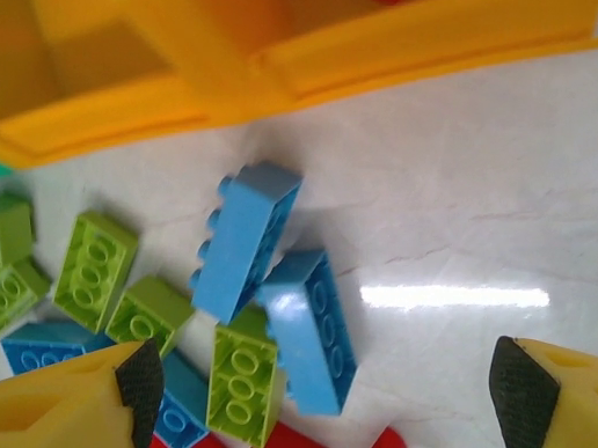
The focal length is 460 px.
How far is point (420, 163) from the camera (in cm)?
17.8
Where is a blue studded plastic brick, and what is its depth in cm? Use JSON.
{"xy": [249, 222], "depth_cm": 17.3}
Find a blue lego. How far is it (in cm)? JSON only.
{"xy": [180, 428], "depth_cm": 23.8}
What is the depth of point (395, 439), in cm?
21.9
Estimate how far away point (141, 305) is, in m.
0.215
